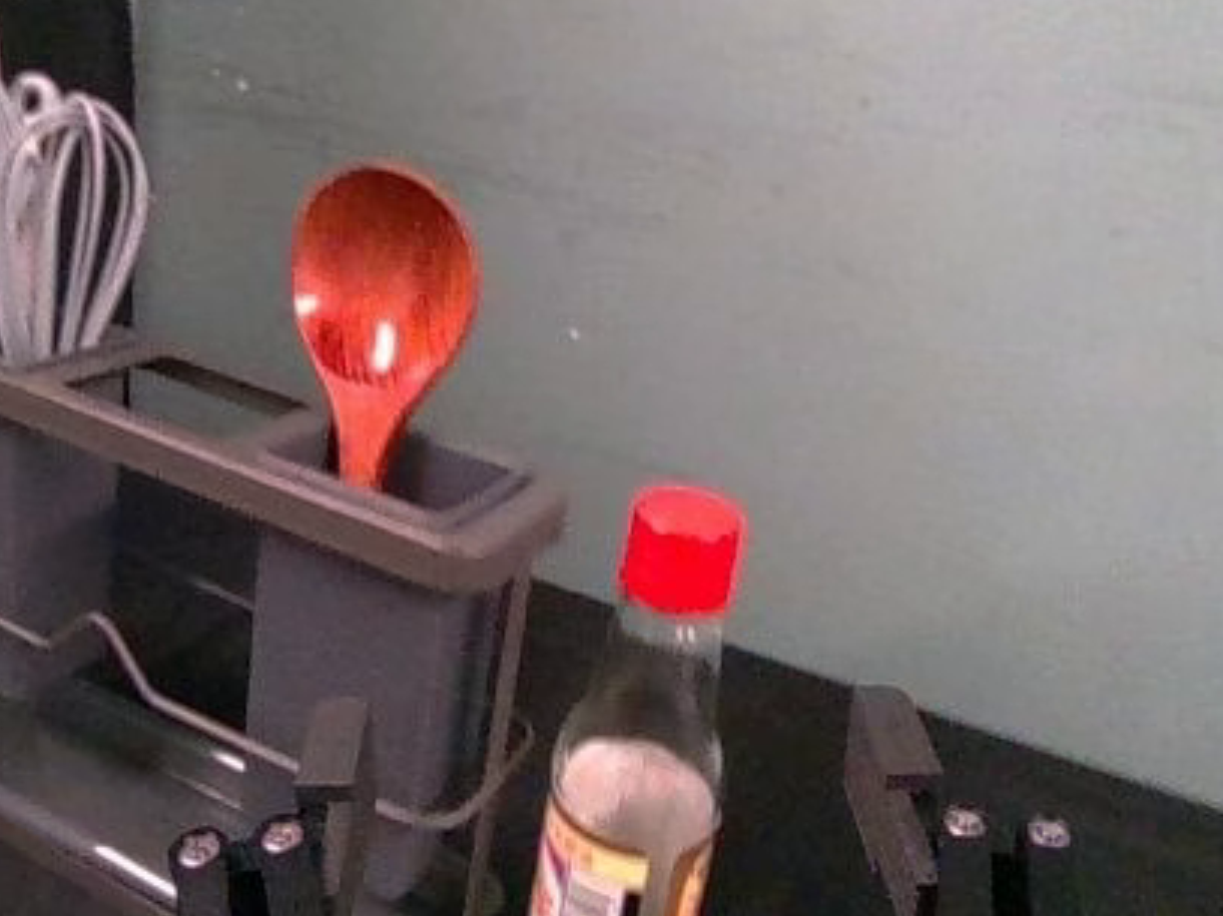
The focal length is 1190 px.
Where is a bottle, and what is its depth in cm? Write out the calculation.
Location: (629, 836)
Endpoints: (564, 725), (718, 750)
Size in the image = √((718 − 564)² + (750 − 725)²) = 156 px
Real size ≈ 4.2 cm
Distance from the camera = focal length × real size / size in the image = 1190 × 4.2 / 156 = 32.0 cm
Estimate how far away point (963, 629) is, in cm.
84.0
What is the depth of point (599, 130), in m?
0.875
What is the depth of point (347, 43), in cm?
94.5
